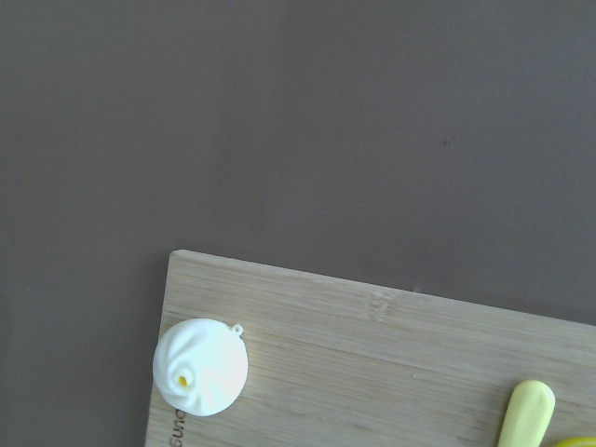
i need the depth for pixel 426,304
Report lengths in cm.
25.7 centimeters.

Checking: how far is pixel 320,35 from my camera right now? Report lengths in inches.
11.1 inches.

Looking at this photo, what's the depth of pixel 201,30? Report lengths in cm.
30.1 centimeters.

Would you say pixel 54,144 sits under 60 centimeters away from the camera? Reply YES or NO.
YES.

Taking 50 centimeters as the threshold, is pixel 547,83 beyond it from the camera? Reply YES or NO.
NO.

